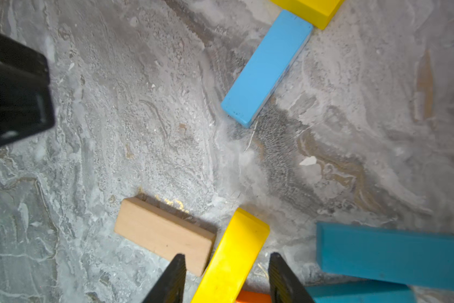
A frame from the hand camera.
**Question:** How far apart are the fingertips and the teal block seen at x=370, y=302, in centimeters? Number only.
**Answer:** 10.5

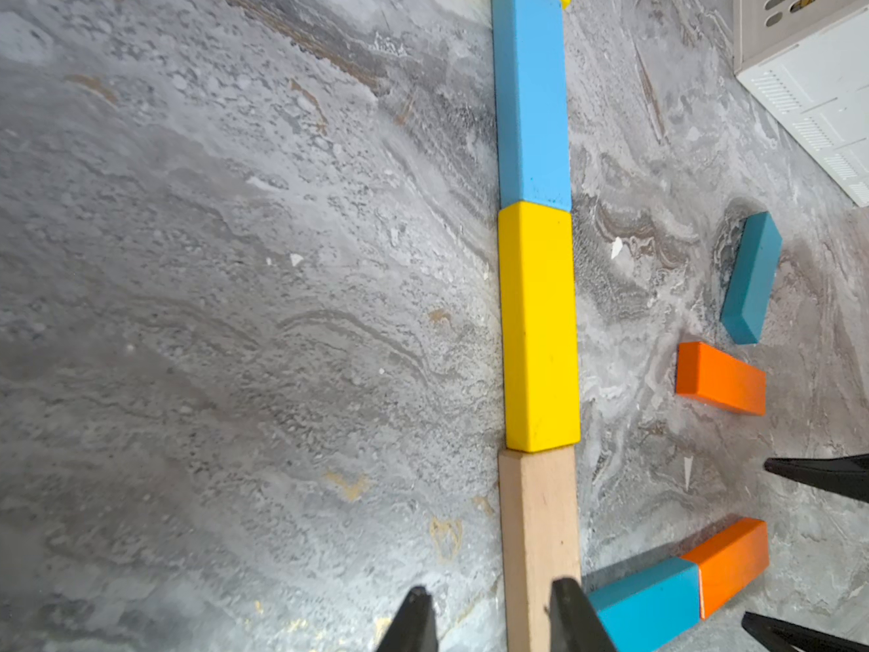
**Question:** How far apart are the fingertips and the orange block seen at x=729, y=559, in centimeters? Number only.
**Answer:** 22.3

